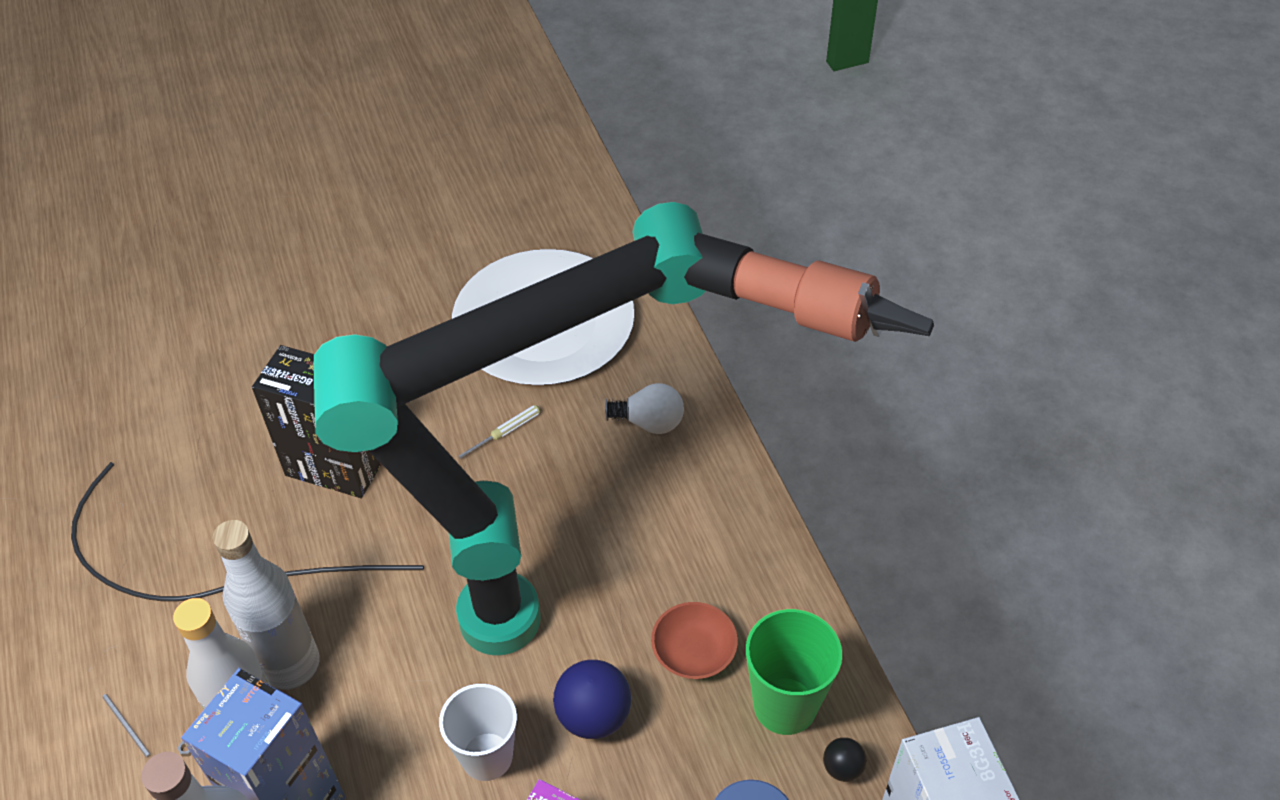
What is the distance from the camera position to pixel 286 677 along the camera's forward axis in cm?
129.1

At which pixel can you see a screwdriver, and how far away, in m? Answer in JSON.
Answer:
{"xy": [507, 427], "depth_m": 1.493}

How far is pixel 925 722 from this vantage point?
2.233 m

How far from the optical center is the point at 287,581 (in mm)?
1222

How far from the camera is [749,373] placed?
270.9 centimetres

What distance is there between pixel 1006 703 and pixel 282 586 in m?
1.442

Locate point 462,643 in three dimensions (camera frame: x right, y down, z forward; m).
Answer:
(-0.177, 0.243, 1.338)

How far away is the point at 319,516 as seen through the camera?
1.435 meters

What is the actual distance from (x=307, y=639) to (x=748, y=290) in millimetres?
539

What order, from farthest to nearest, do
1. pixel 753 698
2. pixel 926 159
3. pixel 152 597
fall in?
1. pixel 926 159
2. pixel 152 597
3. pixel 753 698

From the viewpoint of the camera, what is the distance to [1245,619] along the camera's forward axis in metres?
2.346

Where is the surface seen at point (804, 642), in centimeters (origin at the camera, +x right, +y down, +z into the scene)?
(15.4, 22.8, 125.8)

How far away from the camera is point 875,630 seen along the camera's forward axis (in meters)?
2.341

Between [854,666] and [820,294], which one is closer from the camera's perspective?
[820,294]

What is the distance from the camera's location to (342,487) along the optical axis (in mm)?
1444

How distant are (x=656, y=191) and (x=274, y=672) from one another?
6.402 feet

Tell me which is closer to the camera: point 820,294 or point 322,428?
point 322,428

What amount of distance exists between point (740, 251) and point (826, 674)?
40.2 cm
